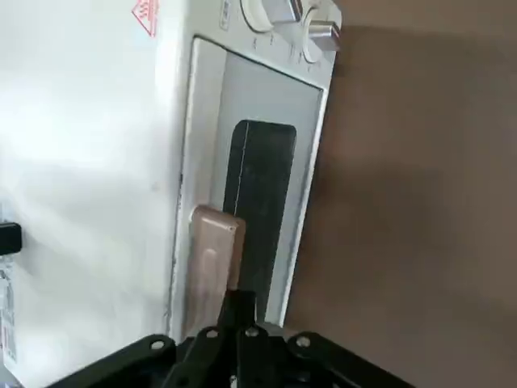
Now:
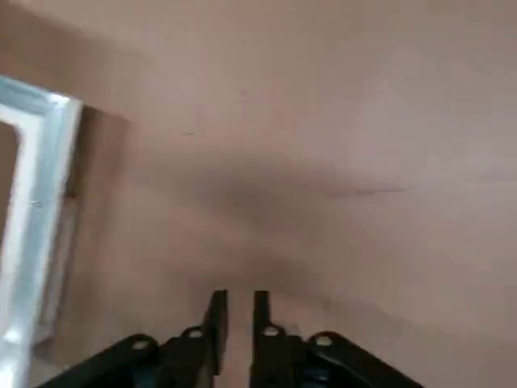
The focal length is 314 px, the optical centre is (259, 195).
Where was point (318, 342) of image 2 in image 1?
on the gripper
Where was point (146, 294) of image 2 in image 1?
out of view
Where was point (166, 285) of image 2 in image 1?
out of view
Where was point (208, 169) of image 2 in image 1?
out of view
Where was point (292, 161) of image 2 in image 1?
out of view
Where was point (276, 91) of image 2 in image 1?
out of view
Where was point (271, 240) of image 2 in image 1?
out of view
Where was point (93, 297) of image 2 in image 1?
out of view
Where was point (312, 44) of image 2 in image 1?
out of view
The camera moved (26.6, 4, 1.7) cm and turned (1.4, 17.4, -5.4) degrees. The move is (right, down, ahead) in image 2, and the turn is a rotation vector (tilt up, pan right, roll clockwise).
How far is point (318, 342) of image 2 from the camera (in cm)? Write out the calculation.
In image 1: it moves with the camera, so can't triangulate
Depth by eye ≈ 10.4 cm
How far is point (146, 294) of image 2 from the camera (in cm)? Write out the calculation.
In image 1: out of view, so can't triangulate
Depth by eye ≈ 25.7 cm
